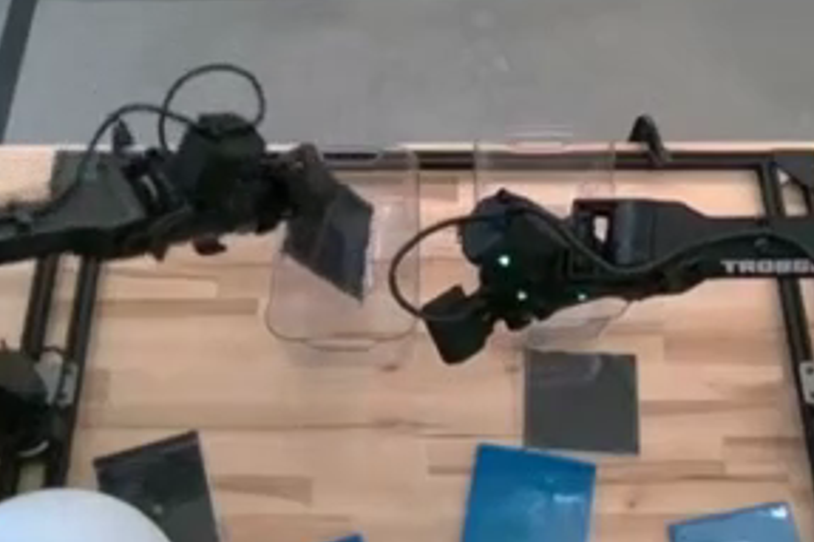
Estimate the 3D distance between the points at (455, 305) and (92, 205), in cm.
32.6
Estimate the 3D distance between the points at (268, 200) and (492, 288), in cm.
24.9
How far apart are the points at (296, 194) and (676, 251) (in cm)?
37.9
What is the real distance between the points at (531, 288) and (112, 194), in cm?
37.6
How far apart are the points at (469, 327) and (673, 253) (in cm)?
19.8
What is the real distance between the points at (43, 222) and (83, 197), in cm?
4.3
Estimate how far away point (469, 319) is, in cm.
81.4
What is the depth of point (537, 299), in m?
0.800
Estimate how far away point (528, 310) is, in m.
0.820
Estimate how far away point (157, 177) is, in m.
0.812
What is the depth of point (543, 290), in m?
0.790
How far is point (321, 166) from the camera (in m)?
0.892
